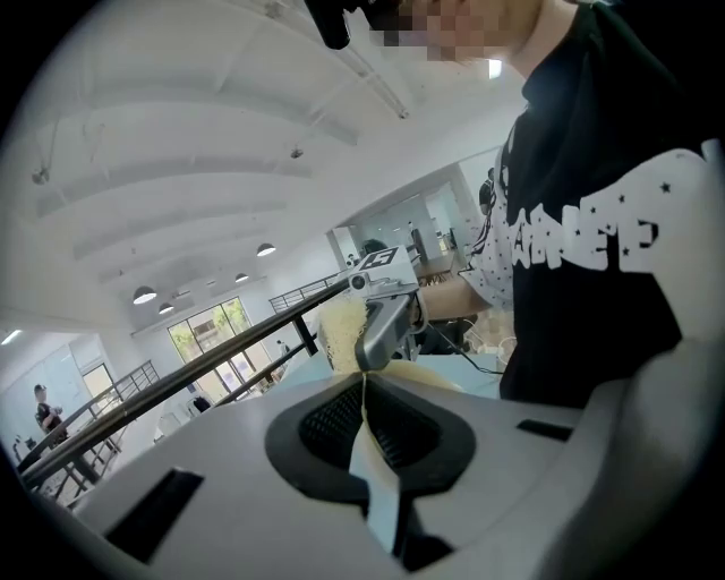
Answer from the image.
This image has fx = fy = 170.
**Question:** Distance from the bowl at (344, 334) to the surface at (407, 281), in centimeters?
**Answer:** 13.2

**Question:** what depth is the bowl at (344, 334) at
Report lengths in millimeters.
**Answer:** 124

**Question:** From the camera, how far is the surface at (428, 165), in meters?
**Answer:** 2.862

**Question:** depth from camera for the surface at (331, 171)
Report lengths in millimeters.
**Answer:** 3724

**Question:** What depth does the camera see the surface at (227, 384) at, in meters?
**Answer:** 5.558

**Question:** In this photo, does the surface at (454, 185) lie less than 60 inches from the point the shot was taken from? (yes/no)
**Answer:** No.

